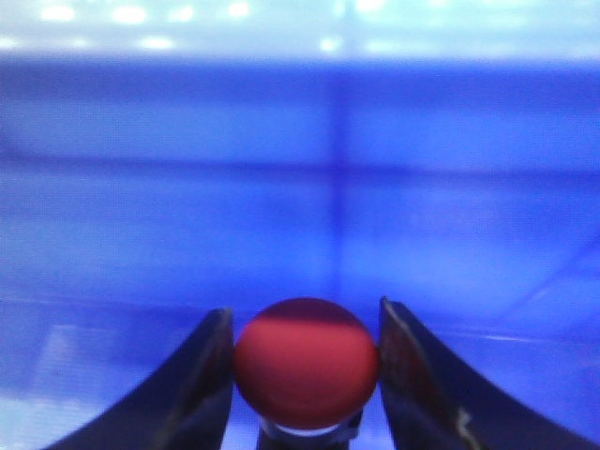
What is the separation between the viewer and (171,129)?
8.9 cm

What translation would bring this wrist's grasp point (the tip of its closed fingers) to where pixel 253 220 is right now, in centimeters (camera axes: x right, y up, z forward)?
(-1.4, 3.0, 0.3)

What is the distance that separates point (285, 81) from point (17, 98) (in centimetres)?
5.0

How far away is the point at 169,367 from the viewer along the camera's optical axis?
0.285 feet

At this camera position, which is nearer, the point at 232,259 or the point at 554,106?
the point at 554,106

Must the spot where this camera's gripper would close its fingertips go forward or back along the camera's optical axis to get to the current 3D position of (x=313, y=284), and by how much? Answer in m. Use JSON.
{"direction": "forward", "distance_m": 0.036}

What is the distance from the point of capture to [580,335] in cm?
16.4

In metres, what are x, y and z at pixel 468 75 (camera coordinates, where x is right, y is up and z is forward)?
(0.026, 0.022, 0.072)

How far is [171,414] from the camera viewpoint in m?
0.071

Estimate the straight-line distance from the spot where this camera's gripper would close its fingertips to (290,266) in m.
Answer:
0.031

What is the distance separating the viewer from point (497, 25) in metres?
0.073

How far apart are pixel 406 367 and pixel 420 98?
49 millimetres

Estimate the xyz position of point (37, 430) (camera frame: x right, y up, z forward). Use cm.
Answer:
(-10.0, -8.1, 17.4)

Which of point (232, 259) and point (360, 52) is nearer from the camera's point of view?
point (360, 52)

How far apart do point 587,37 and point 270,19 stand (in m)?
0.049

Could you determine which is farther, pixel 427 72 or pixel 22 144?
pixel 22 144

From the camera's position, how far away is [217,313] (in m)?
0.108

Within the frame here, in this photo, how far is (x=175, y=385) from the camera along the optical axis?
0.260 ft

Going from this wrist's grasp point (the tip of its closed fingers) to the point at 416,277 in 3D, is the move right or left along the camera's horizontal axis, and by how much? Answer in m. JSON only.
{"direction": "right", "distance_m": 0.034}

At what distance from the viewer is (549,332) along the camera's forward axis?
0.549 feet

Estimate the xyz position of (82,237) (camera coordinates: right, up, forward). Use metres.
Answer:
(-0.065, -0.007, 0.136)

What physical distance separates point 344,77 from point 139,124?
41 millimetres

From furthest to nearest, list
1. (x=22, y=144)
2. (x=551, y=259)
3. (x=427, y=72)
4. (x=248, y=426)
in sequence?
(x=248, y=426) → (x=551, y=259) → (x=22, y=144) → (x=427, y=72)

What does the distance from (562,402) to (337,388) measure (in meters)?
0.112

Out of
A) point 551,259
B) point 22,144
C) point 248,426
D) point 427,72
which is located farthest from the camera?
point 248,426

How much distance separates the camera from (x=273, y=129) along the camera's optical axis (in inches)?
3.43

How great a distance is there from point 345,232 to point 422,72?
5.7 cm
